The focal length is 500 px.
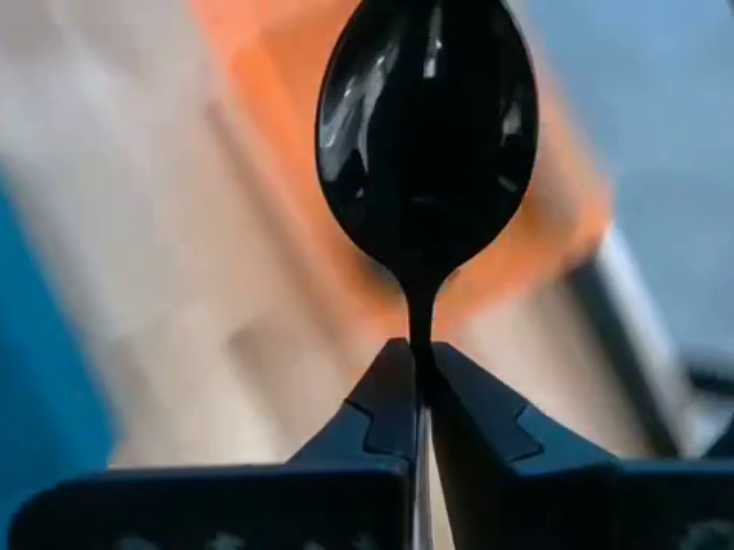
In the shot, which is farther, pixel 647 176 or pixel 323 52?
pixel 647 176

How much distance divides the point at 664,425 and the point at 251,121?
0.955 feet

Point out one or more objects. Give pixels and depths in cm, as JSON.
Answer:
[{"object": "black spoon", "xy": [428, 145], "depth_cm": 9.2}]

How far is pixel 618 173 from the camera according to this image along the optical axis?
1.166 metres

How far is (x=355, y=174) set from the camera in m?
0.095

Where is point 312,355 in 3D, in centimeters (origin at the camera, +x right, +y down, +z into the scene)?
(-2.8, 4.2, 26.3)

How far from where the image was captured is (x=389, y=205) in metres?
0.095

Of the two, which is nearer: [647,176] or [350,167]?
[350,167]

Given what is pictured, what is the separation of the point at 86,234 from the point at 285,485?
252 millimetres

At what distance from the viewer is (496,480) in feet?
0.197

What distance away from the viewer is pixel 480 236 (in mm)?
96

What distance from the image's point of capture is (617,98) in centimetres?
117.0

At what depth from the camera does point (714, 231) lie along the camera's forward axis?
46.35 inches

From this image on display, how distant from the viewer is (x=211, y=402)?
0.831 ft

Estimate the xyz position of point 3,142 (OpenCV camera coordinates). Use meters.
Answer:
(-0.175, -0.064, 0.241)

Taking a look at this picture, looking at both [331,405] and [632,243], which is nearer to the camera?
[331,405]

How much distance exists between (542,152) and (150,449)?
249 millimetres

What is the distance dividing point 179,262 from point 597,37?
1246 millimetres
